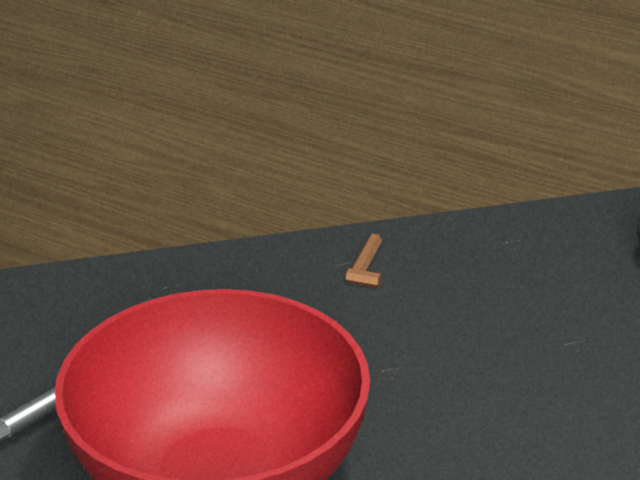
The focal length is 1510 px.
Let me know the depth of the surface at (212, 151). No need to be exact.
Its depth is about 332 centimeters.

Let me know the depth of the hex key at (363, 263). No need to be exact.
Its depth is about 76 centimeters.

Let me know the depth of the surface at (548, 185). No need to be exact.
Its depth is about 319 centimeters.

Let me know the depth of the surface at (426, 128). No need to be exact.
Its depth is about 340 centimeters.

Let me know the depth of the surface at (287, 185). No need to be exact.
Its depth is about 320 centimeters.

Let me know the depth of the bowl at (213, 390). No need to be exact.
Its depth is about 67 centimeters.

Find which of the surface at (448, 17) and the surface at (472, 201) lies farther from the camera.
The surface at (448, 17), it's more distant.

